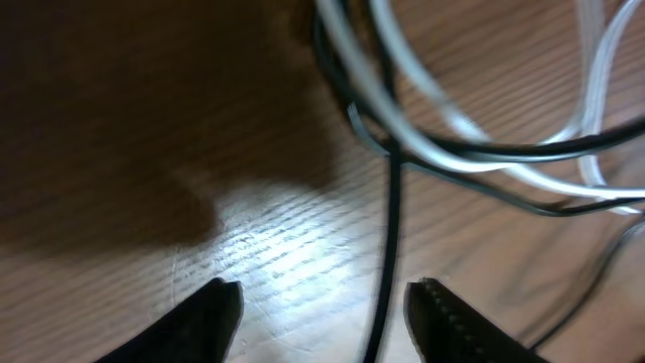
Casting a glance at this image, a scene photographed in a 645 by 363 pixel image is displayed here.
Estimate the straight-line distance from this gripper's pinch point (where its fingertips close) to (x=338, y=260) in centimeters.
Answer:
4.0

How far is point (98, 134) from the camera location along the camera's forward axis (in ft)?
0.307

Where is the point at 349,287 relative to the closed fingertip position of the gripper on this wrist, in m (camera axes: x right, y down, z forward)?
(0.011, 0.012, 0.045)

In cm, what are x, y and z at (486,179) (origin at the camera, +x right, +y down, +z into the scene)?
(7.3, -0.1, 14.7)

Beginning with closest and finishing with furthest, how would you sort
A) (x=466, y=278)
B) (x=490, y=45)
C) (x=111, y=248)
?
1. (x=111, y=248)
2. (x=490, y=45)
3. (x=466, y=278)

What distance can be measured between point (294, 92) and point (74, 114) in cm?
6.3

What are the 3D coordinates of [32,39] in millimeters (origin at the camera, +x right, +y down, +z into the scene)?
(-74, -36, 83)

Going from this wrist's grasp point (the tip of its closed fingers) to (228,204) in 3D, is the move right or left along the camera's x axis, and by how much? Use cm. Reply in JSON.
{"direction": "left", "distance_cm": 3.2}

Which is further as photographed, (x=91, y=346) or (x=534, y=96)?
(x=534, y=96)

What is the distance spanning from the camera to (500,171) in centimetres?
14.8

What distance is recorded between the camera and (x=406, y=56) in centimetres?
11.7

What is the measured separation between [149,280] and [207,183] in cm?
4.0

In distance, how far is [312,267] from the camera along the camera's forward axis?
0.131m

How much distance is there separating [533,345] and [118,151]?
0.244 meters

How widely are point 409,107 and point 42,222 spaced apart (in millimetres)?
125

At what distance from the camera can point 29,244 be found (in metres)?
0.096

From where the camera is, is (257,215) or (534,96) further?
(534,96)

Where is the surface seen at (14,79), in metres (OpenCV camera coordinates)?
(-0.080, -0.027, 0.084)

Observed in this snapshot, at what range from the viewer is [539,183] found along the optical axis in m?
0.159

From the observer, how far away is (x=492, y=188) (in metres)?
0.150

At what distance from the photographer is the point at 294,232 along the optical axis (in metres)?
0.124

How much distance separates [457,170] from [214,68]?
104mm

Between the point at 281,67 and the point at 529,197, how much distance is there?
135 millimetres

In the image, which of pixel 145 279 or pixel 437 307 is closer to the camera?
pixel 437 307

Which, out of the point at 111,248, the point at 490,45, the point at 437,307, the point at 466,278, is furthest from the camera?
the point at 466,278

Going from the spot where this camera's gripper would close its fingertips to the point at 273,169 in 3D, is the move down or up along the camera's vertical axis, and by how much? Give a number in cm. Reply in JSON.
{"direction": "up", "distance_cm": 3.8}

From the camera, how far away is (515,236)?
0.165 m
